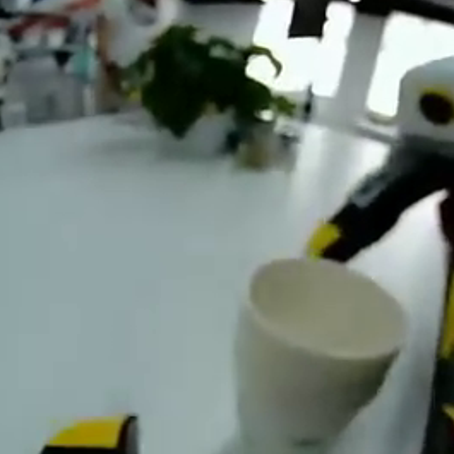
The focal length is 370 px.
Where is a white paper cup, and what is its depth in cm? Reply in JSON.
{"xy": [297, 353], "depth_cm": 12.8}
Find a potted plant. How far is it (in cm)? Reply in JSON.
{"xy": [197, 93], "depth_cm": 67.1}
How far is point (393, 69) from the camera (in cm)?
458.2
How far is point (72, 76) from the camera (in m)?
2.17
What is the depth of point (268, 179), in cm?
72.8
